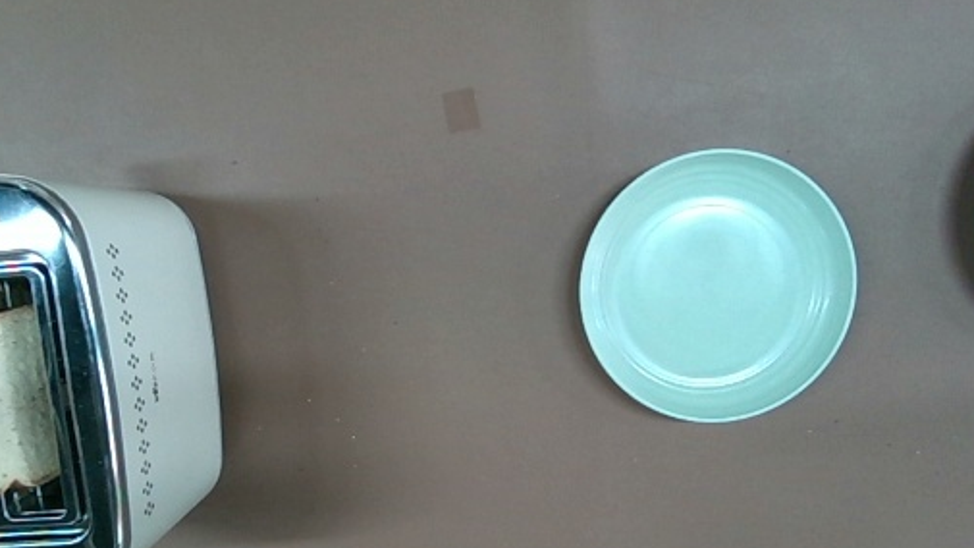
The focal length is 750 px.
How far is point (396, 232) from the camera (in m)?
0.57
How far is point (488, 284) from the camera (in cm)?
57.6
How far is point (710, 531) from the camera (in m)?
0.59
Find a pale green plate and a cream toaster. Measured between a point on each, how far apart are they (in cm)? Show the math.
Pale green plate: pixel (720, 282), depth ≈ 56.1 cm
Cream toaster: pixel (157, 369), depth ≈ 47.7 cm
Gap across the image ≈ 39.6 cm
Depth gap = 56.1 - 47.7 = 8.4 cm
Total distance = √(gap across the image² + depth gap²) = √(39.6² + 8.4²) = 40.5 cm
